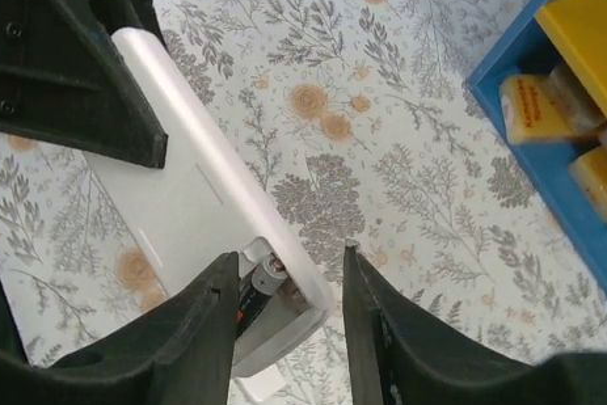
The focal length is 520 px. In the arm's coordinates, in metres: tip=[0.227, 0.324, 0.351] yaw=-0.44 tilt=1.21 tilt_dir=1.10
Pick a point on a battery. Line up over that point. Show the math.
Battery: pixel (258, 286)
Going straight down, the gripper lands at: (287, 274)
Error right in the picture ~ -0.009 m
Error up in the picture ~ -0.003 m
Picture right, in the arm's axes = (cos(yaw), sin(yaw)) = (cos(-0.44), sin(-0.44)) = (0.905, -0.426)
Picture up, in the arm's axes = (-sin(yaw), cos(yaw)) = (0.426, 0.905)
Move = error right * picture right + error up * picture up = -0.009 * (0.905, -0.426) + (-0.003) * (0.426, 0.905) = (-0.009, 0.001) m
New position = tip + move = (0.227, 0.324) + (-0.009, 0.001) = (0.218, 0.325) m
Length of the move = sqrt((-0.009)**2 + 0.001**2) = 0.009 m
Lined up to begin with (within 0.02 m)? 0.009 < 0.02, so yes
